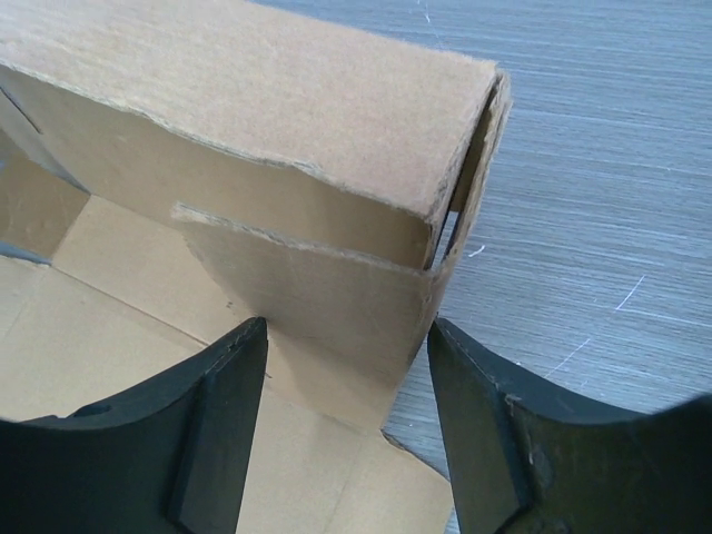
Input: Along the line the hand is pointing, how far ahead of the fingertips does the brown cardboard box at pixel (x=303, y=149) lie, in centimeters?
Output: 2.2 centimeters.
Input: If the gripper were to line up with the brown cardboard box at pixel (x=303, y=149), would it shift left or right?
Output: Left.
